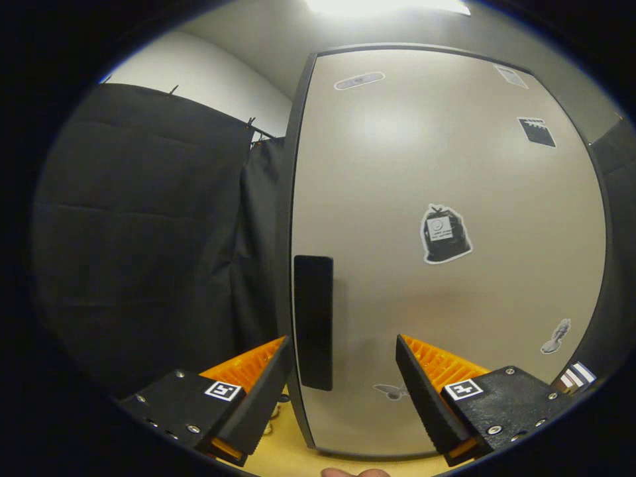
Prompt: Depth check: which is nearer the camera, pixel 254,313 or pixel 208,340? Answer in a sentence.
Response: Pixel 208,340 is closest.

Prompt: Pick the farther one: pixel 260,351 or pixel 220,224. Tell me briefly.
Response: Farther: pixel 220,224

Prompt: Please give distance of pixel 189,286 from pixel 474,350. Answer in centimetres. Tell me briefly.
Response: Roughly 82.4 centimetres in a straight line.

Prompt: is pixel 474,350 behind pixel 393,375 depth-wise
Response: no

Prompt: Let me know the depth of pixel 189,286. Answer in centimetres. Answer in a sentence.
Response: That's 66.2 centimetres.

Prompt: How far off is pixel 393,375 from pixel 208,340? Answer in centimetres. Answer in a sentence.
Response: The distance is about 78.0 centimetres.

